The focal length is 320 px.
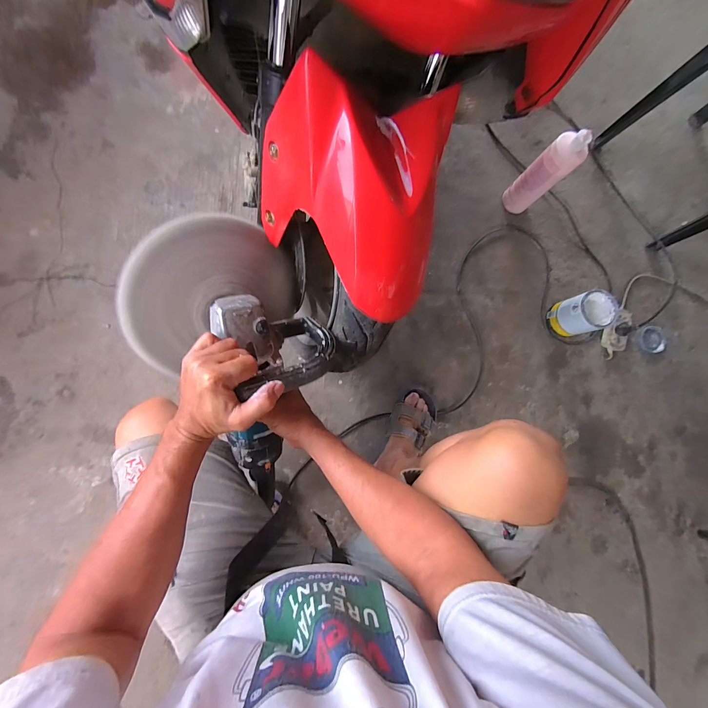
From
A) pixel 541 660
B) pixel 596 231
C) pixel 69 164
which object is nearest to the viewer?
pixel 541 660

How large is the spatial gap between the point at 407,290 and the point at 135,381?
0.679m

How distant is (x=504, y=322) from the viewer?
88.3cm

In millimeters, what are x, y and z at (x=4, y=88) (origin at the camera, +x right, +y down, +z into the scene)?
(-865, -657, 798)

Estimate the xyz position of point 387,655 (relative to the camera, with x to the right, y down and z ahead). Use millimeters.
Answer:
(26, 231, 248)

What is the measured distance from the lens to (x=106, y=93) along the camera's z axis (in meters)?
0.834

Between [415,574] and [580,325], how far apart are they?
724 millimetres

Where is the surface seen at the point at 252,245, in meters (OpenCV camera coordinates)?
(-0.150, -0.160, 0.477)

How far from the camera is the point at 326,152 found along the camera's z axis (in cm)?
35.8

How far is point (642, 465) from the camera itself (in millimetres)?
879

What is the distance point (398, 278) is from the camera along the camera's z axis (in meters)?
0.450

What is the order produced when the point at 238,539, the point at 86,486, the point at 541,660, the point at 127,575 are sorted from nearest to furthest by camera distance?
the point at 541,660, the point at 127,575, the point at 238,539, the point at 86,486

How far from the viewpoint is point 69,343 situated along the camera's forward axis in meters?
0.750

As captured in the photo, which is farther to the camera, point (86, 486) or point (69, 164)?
point (69, 164)

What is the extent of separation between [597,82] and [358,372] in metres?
1.265

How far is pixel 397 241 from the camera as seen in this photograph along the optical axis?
408mm

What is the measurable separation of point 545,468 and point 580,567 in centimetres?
74.8

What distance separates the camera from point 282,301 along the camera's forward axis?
539 millimetres

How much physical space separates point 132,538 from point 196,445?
0.106 meters

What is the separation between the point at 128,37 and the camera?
84.3 cm

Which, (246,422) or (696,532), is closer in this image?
(246,422)

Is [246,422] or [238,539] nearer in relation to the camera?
[246,422]

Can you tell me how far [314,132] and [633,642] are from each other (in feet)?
4.338
